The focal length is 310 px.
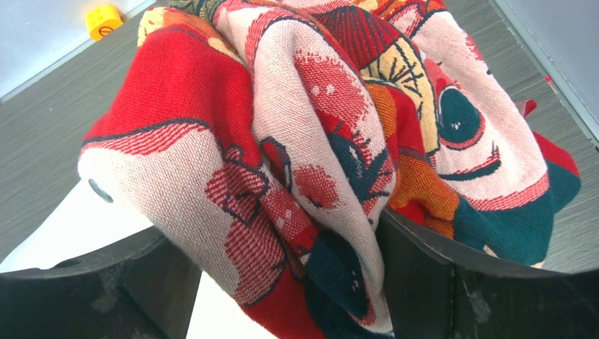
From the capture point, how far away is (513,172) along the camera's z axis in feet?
0.45

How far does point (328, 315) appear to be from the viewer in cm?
11.5

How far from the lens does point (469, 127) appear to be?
0.14 meters

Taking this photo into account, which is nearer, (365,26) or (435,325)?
(435,325)

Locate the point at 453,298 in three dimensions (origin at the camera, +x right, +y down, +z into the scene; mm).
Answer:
(38, 31, 74)

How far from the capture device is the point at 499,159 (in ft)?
0.46

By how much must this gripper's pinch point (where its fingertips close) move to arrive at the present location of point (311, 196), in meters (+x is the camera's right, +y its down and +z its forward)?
(0.008, -0.010, -0.047)

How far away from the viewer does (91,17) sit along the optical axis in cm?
52.1

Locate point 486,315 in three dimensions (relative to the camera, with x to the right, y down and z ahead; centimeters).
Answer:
(3.9, 2.9, 6.2)

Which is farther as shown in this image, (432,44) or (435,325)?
(432,44)

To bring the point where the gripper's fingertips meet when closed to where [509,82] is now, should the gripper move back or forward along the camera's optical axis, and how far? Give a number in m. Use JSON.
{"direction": "forward", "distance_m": 0.211}

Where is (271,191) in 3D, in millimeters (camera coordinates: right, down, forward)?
(-8, 6, 102)

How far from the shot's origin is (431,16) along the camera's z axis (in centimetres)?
15.1

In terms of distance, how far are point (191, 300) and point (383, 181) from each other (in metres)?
0.09

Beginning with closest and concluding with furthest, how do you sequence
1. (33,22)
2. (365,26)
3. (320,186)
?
(320,186) → (365,26) → (33,22)

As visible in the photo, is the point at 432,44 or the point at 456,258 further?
the point at 432,44

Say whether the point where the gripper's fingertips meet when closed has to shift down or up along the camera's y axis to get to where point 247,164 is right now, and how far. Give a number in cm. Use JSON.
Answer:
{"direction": "up", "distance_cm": 2.1}

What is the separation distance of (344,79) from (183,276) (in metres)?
0.09

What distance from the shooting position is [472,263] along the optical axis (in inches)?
2.91

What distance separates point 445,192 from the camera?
127mm

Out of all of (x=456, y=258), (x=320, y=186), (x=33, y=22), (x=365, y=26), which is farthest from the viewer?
(x=33, y=22)

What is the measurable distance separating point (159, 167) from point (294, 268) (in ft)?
0.19

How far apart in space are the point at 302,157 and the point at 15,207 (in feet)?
2.16

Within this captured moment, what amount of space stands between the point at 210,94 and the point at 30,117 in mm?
655

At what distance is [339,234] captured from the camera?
10.9 centimetres

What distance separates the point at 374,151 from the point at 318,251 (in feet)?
0.13

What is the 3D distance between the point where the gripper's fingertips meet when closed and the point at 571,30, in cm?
39.1
